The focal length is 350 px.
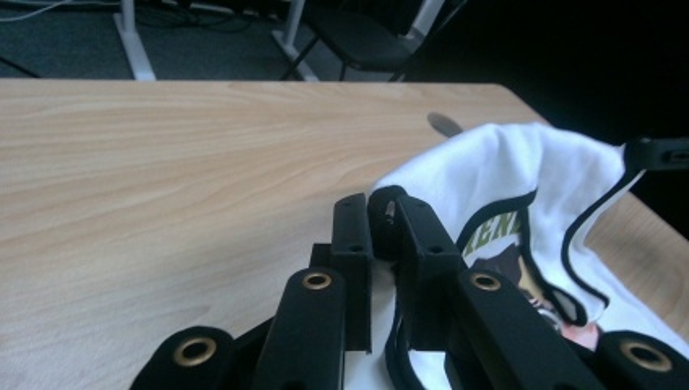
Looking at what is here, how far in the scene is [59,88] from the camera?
241mm

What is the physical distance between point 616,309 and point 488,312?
0.314m

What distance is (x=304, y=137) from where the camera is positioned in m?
0.304

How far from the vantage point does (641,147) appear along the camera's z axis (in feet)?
0.938

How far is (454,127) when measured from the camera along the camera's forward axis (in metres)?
0.423

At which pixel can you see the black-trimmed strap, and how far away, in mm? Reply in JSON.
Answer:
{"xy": [390, 202], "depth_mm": 108}

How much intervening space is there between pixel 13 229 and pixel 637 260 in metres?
0.516

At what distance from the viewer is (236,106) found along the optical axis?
298 millimetres

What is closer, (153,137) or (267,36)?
(153,137)

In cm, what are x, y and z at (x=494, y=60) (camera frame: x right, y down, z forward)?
(41.4, -37.1, 96.8)

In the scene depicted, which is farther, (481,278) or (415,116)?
(415,116)

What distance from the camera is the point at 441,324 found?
77mm

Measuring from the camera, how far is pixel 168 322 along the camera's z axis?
0.553 ft

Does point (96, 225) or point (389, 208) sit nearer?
point (389, 208)

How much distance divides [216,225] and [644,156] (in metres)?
0.332

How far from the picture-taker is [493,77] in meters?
0.972

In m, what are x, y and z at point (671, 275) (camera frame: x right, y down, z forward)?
(0.351, 0.086, 0.375)

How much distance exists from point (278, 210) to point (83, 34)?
5.463 ft
